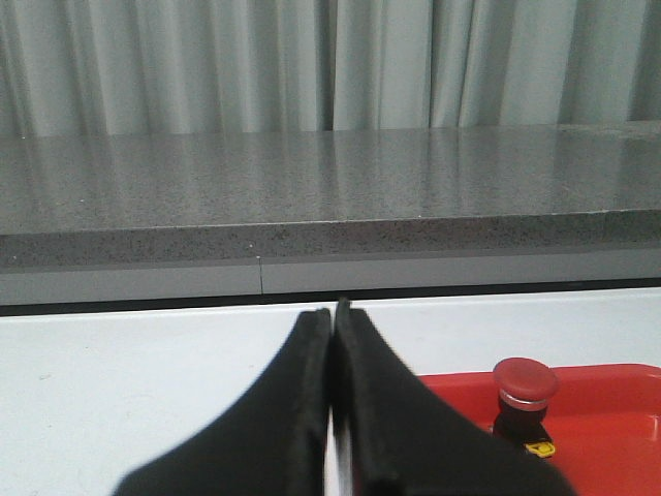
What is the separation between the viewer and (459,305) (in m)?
0.56

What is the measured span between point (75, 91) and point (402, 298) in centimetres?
89.0

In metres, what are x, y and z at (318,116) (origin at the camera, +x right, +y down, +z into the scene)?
(-0.028, -0.240, 1.119)

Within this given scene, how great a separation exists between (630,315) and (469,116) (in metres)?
0.70

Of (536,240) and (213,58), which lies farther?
(213,58)

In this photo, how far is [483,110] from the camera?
1.16 metres

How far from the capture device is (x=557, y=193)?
2.040 feet

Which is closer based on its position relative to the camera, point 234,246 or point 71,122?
point 234,246

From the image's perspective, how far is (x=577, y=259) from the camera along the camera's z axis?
0.59 m

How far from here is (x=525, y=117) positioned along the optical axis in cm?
117.6

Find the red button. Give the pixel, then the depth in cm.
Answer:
(526, 401), 30.1 cm

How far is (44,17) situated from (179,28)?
0.26 m

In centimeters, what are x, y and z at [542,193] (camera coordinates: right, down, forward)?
(25.9, -3.8, 62.4)

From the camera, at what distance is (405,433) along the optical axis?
2.69 inches

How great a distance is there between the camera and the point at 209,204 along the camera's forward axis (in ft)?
2.03

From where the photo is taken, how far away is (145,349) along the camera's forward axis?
497 millimetres

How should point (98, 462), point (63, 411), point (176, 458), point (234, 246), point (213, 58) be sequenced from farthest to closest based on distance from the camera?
1. point (213, 58)
2. point (234, 246)
3. point (63, 411)
4. point (98, 462)
5. point (176, 458)

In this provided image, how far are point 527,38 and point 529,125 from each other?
18.6cm
